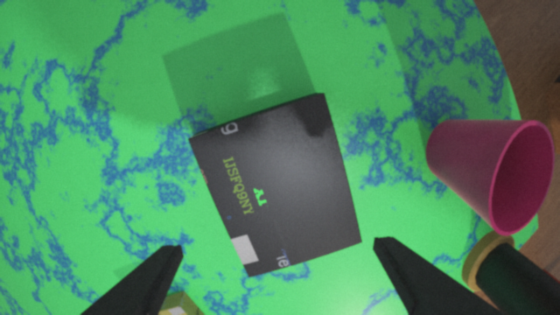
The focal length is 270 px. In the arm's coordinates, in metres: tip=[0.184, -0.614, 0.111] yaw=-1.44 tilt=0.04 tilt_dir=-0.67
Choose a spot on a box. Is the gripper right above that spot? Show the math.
Box: at (279, 184)
Going straight down, the gripper lands at: (271, 172)
Gap right in the picture ~ 0.005 m
Gap up in the picture ~ -0.010 m
Picture right, in the arm's axes = (cos(yaw), sin(yaw)) = (cos(-1.44), sin(-1.44)) = (0.130, -0.991)
Picture up, in the arm's axes = (-sin(yaw), cos(yaw)) = (0.991, 0.130)
Move = gap right * picture right + gap up * picture up = 0.005 * (0.130, -0.991) + (-0.010) * (0.991, 0.130) = (-0.009, -0.006) m
Goal = tip + move = (0.184, -0.614) + (-0.009, -0.006) = (0.175, -0.620) m
Distance to move = sqrt((-0.009)**2 + (-0.006)**2) = 0.011 m
Lined up (within 0.02 m)? 0.011 < 0.02, so yes
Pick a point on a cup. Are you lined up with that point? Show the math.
Cup: at (478, 163)
Going straight down, the gripper lands at: (271, 172)
Gap right in the picture ~ 0.138 m
Gap up in the picture ~ 0.014 m
Picture right, in the arm's axes = (cos(yaw), sin(yaw)) = (cos(-1.44), sin(-1.44)) = (0.130, -0.991)
Picture up, in the arm's axes = (-sin(yaw), cos(yaw)) = (0.991, 0.130)
Move = gap right * picture right + gap up * picture up = 0.138 * (0.130, -0.991) + 0.014 * (0.991, 0.130) = (0.032, -0.135) m
Goal = tip + move = (0.184, -0.614) + (0.032, -0.135) = (0.216, -0.749) m
Distance to move = sqrt(0.032**2 + (-0.135)**2) = 0.139 m
Lined up (within 0.02 m)? 0.139 >= 0.02, so no
